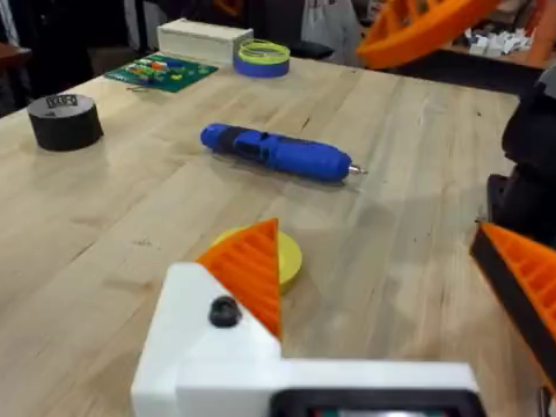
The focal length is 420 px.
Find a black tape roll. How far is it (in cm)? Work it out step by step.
Location: (64, 116)
Edge pixels: (34, 130), (96, 113)
Size in the image = sqrt((96 - 34)^2 + (130 - 113)^2) = 64 px
Actual size: about 8.2 cm
Depth = focal length * actual size / size in the image = 420 * 8.2 / 64 = 53.8 cm
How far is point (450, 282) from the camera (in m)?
0.410
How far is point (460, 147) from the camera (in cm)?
65.0
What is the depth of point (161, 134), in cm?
62.8
